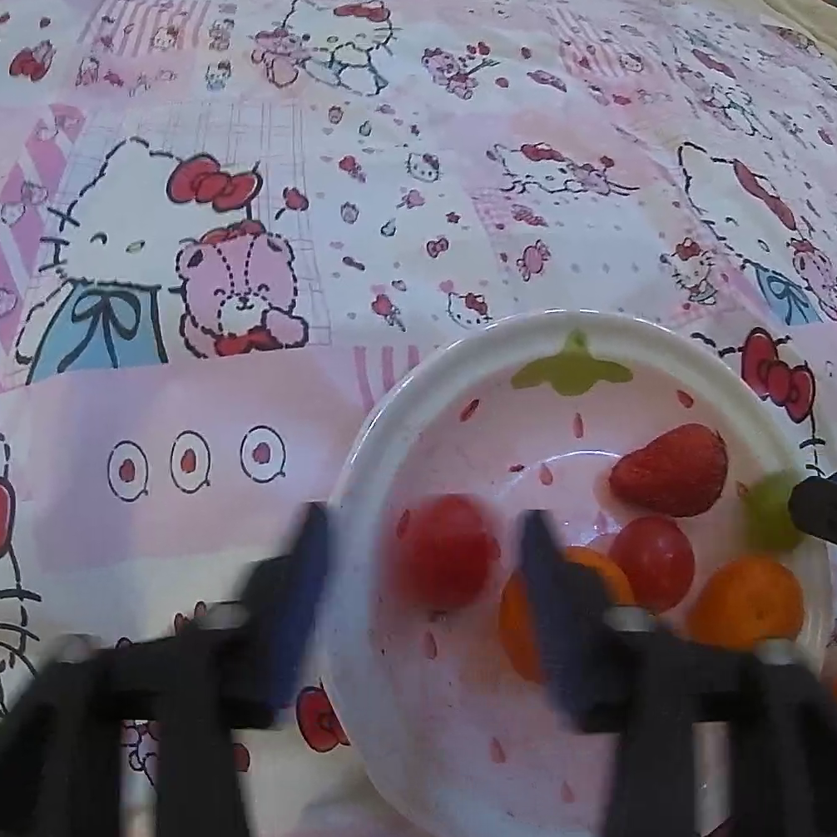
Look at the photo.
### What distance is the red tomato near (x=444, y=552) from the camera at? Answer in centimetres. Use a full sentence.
Measured from the camera, the red tomato near (x=444, y=552) is 14.5 centimetres away.

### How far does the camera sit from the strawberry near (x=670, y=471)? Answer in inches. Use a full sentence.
Relative to the camera, the strawberry near (x=670, y=471) sits at a depth of 6.5 inches.

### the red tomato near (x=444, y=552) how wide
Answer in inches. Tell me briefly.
The red tomato near (x=444, y=552) is roughly 1.3 inches across.

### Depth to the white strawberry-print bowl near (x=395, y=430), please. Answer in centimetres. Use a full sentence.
Relative to the camera, the white strawberry-print bowl near (x=395, y=430) sits at a depth of 15.4 centimetres.

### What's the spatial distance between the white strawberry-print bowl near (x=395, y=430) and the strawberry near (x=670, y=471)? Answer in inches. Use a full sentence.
The vector from the white strawberry-print bowl near (x=395, y=430) to the strawberry near (x=670, y=471) has a length of 3.8 inches.

